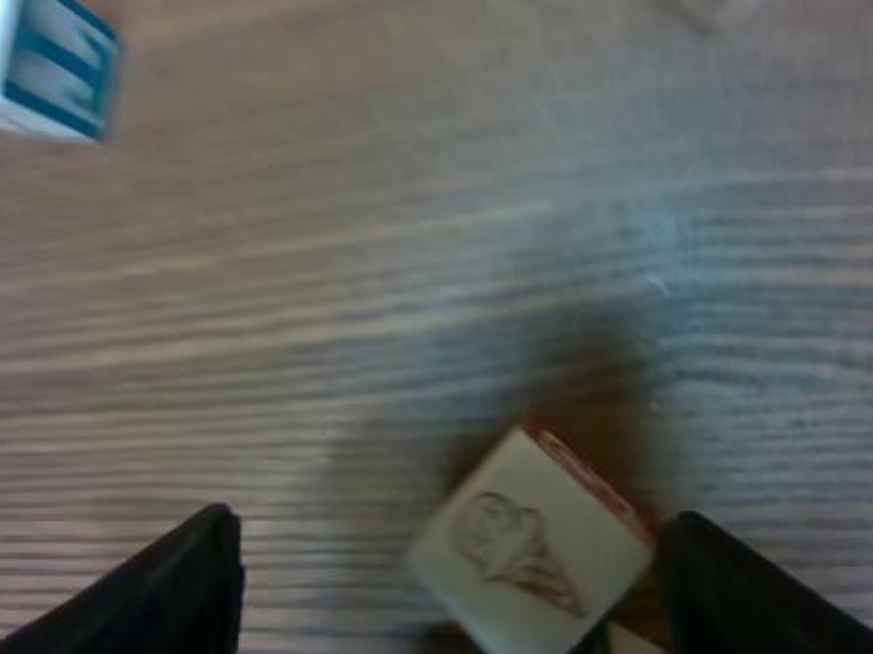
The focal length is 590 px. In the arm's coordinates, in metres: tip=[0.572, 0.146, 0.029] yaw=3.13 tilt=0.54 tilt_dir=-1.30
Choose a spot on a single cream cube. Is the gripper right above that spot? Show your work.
Single cream cube: pixel (524, 544)
Spot straight below the gripper: (465, 540)
Offset right in the image ≈ 0.010 m
Offset up in the image ≈ 0.000 m
Image right, in the arm's axes = (cos(yaw), sin(yaw)) = (cos(3.13), sin(3.13)) = (-1.000, 0.012)
Image up, in the arm's axes = (-sin(yaw), cos(yaw)) = (-0.012, -1.000)
Move = offset right · image right + offset up · image up = 0.010 · (-1.000, 0.012) + 0.000 · (-0.012, -1.000) = (-0.010, 0.000) m
Goal = tip + move = (0.572, 0.146) + (-0.010, 0.000) = (0.562, 0.146) m
Length of the move = √((-0.010)² + 0.000²) = 0.010 m
Lined up (within 0.02 m)? 0.010 < 0.02, so yes
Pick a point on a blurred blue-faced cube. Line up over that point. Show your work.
Blurred blue-faced cube: pixel (30, 66)
Spot straight below the gripper: (465, 540)
Offset right in the image ≈ -0.105 m
Offset up in the image ≈ 0.097 m
Image right, in the arm's axes = (cos(yaw), sin(yaw)) = (cos(3.13), sin(3.13)) = (-1.000, 0.012)
Image up, in the arm's axes = (-sin(yaw), cos(yaw)) = (-0.012, -1.000)
Move = offset right · image right + offset up · image up = -0.105 · (-1.000, 0.012) + 0.097 · (-0.012, -1.000) = (0.104, -0.098) m
Goal = tip + move = (0.572, 0.146) + (0.104, -0.098) = (0.676, 0.048) m
Length of the move = √(0.104² + (-0.098)²) = 0.143 m
Lined up already (within 0.02 m)? 0.143 ≥ 0.02, so no
